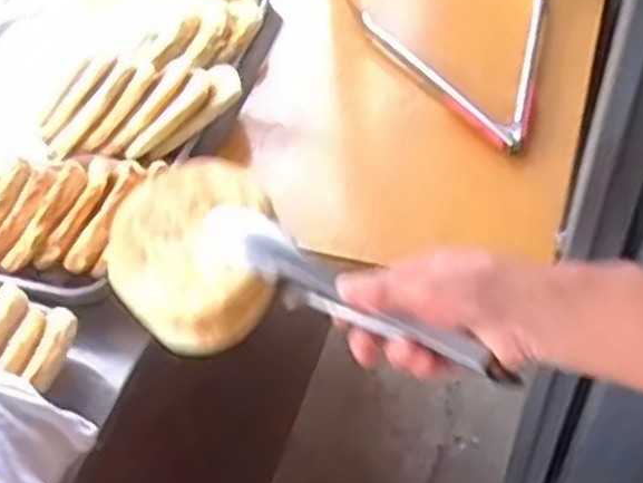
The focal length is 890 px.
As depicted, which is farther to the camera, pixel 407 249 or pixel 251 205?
pixel 407 249

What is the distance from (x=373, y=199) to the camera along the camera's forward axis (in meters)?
0.937

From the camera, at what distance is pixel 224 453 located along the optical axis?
163.5 centimetres

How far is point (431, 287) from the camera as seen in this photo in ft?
1.807

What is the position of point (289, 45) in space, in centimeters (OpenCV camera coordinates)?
(-5.2, -31.2, 141.4)

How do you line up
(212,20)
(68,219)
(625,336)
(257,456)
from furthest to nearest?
1. (257,456)
2. (212,20)
3. (68,219)
4. (625,336)

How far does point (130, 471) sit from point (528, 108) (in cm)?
95.6

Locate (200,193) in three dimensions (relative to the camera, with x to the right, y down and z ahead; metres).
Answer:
(-0.090, -0.036, 0.656)

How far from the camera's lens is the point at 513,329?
537mm

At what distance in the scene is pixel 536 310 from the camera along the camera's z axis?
525 mm

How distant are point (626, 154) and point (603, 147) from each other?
0.065 ft

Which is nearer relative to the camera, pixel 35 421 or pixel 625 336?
pixel 625 336

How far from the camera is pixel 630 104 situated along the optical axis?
72.2 cm

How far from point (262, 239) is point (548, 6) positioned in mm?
704

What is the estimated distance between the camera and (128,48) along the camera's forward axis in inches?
44.17

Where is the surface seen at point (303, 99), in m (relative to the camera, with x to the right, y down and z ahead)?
(-0.029, -0.233, 1.463)

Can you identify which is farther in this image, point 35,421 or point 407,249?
point 407,249

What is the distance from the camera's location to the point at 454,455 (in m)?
1.697

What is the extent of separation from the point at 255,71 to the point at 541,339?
0.747 meters

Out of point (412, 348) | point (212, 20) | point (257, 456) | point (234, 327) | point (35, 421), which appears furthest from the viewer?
point (257, 456)

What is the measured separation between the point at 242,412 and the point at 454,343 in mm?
1167

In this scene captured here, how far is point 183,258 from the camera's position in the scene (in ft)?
2.110

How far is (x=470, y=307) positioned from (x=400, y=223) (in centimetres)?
37.1
